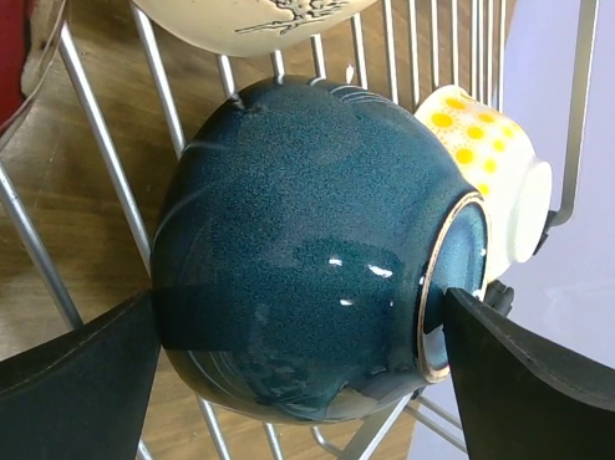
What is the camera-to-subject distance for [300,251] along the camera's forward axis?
117 millimetres

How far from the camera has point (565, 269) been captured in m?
0.437

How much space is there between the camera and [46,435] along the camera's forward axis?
8.8cm

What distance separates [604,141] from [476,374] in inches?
16.03

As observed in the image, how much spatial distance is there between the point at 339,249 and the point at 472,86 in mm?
322

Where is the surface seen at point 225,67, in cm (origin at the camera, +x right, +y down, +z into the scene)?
(-2.5, -4.9, 14.9)

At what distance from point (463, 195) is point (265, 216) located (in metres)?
0.057

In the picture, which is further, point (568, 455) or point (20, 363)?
point (20, 363)

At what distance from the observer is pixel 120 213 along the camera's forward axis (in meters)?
0.178

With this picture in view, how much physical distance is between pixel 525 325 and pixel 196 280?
41.2 centimetres

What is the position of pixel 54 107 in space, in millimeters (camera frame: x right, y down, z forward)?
(-79, -38, 154)

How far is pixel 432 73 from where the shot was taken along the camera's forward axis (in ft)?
1.097

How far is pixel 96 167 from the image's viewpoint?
0.551 feet

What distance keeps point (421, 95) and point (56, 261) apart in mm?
256

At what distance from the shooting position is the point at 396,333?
122mm

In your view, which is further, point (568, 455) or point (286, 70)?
point (286, 70)

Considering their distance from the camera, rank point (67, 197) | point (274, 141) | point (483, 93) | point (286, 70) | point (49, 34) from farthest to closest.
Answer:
point (483, 93) > point (286, 70) > point (67, 197) > point (274, 141) > point (49, 34)

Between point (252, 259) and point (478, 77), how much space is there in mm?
342

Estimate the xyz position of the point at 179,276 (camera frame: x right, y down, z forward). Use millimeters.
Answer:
(-32, 12, 125)

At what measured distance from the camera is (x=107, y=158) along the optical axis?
0.413 ft

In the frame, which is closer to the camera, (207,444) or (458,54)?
(207,444)

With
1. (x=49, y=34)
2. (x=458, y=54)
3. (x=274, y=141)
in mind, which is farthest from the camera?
(x=458, y=54)

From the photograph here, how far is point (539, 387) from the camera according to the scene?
0.077 m
